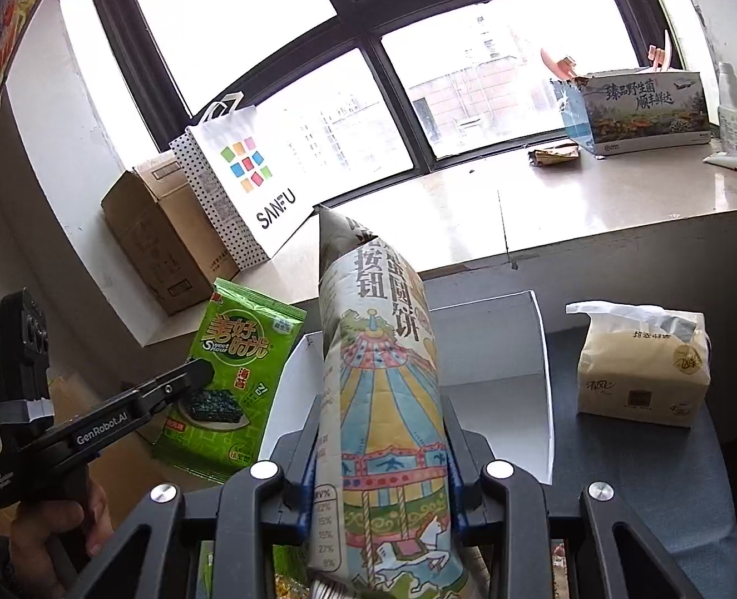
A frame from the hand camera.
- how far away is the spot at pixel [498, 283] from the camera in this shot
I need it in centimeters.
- ~39.8 centimeters
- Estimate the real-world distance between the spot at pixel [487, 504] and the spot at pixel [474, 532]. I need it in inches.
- ~0.3 inches
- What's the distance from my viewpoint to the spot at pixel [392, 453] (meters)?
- ~0.078 meters
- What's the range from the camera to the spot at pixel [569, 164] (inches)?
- ~20.8 inches
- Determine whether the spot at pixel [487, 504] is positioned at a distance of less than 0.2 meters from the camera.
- yes
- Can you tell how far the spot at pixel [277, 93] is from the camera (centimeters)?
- ~87.2 centimeters
